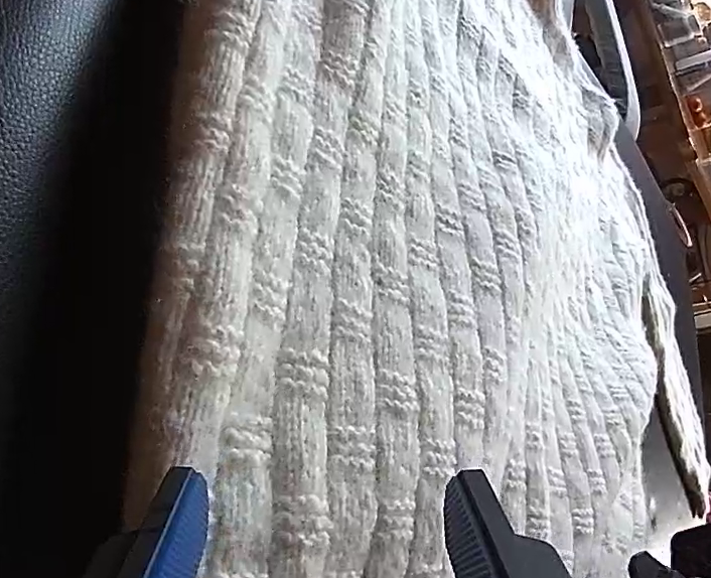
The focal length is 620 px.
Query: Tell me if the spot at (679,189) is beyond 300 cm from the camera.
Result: nope
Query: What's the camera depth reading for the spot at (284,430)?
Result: 15.9 cm
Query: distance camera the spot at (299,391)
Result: 16.7 cm
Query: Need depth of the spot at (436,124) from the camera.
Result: 27.1 cm
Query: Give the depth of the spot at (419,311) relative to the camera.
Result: 22.2 cm
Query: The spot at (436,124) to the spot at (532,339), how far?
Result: 11.1 cm
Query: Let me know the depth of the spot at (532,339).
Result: 28.9 cm
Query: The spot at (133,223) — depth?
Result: 16.1 cm
